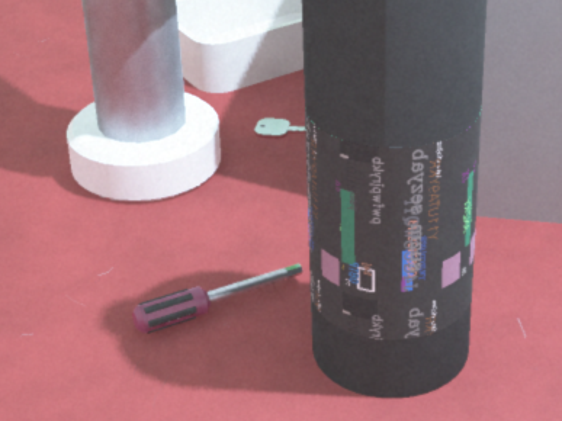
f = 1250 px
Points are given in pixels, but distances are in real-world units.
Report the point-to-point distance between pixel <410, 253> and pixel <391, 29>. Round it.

12 centimetres

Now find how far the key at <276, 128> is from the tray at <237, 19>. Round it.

18 centimetres

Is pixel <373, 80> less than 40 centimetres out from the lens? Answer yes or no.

no

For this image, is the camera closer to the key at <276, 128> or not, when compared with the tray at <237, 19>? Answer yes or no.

yes

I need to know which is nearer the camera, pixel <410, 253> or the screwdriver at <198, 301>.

pixel <410, 253>

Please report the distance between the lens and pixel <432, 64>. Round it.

56 centimetres

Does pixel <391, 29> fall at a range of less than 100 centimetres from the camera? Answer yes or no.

yes

